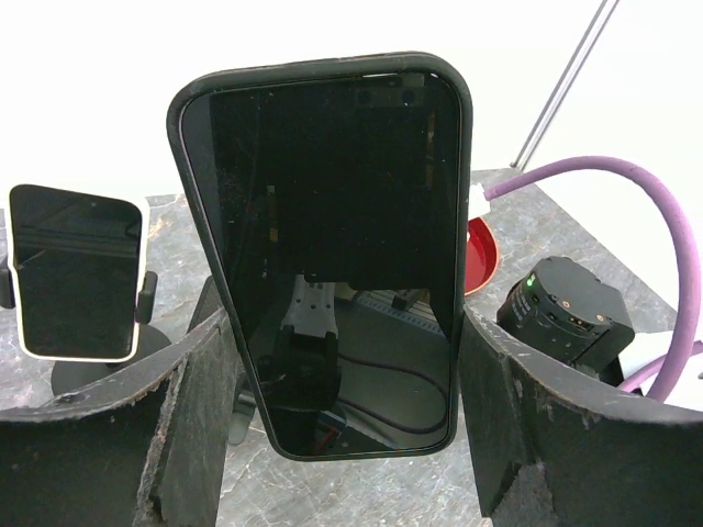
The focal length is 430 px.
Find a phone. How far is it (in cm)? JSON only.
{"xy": [323, 169], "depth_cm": 11.1}
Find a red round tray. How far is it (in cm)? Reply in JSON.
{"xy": [481, 249], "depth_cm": 71.2}
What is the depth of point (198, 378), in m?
0.10
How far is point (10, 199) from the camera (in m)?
0.24
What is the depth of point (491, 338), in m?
0.11
